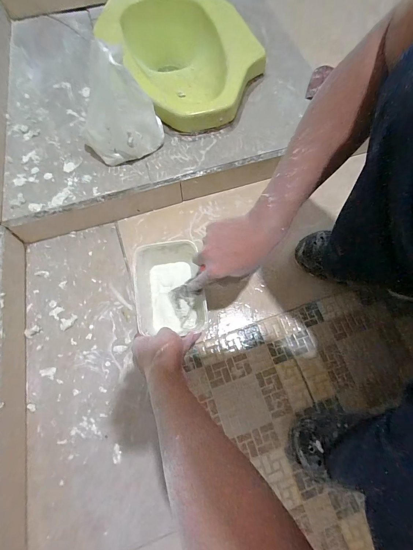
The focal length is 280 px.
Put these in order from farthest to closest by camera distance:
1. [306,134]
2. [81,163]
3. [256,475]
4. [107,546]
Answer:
[81,163], [107,546], [306,134], [256,475]

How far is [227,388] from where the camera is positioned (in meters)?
0.510

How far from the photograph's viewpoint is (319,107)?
341 mm

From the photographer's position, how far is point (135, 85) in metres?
0.466

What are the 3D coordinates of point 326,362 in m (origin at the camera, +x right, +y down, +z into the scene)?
(0.224, 0.164, 0.526)

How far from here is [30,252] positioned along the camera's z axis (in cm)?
58.4

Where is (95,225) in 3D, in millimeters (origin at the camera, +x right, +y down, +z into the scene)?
(-242, -107, 615)

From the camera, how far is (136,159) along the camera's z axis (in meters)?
0.578

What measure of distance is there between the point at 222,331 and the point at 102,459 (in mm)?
293

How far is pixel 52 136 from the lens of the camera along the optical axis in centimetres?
60.6

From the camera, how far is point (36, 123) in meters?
0.617

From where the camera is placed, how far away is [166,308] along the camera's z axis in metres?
0.543

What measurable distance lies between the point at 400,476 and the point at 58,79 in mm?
999

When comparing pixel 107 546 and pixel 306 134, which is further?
pixel 107 546

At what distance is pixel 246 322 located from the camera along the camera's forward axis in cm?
55.1

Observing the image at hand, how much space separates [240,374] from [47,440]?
346 mm

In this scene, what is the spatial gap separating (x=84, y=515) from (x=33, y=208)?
0.536m

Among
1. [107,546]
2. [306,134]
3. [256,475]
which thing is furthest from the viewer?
[107,546]

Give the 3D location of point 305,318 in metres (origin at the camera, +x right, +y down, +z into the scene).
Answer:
(0.195, 0.086, 0.555)

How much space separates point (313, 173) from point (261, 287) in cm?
27.0

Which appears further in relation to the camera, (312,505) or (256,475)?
(312,505)

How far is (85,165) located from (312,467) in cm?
67.5

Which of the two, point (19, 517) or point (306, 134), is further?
point (19, 517)
